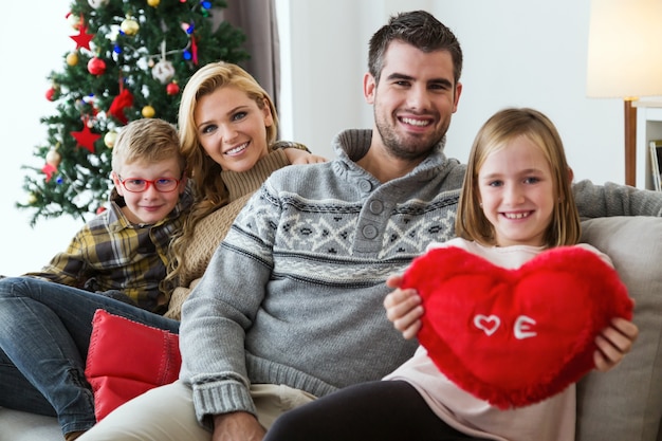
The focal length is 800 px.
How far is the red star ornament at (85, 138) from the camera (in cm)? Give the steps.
Opposite edges: (71, 132), (95, 150)
True size ≈ 12.7 cm
Size in pixels = √((95 − 71)² + (150 − 132)²) = 30 px
Distance from the camera = focal length × true size / size in pixels = 800 × 12.7 / 30 = 338.7 cm
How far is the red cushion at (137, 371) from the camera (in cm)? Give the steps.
Opposite edges: (100, 309), (100, 421)
True size ≈ 29.2 cm
Size in pixels = 421 − 309 = 112 px
Distance from the camera = focal length × true size / size in pixels = 800 × 29.2 / 112 = 208.6 cm
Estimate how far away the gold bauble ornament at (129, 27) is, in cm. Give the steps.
Opposite edges: (120, 26), (139, 26)
True size ≈ 8.0 cm
Size in pixels = 139 − 120 = 19 px
Distance from the camera = focal length × true size / size in pixels = 800 × 8.0 / 19 = 336.8 cm
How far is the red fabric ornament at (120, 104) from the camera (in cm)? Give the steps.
Opposite edges: (127, 88), (117, 120)
True size ≈ 13.8 cm
Size in pixels = √((127 − 117)² + (120 − 88)²) = 34 px
Distance from the camera = focal length × true size / size in pixels = 800 × 13.8 / 34 = 324.7 cm
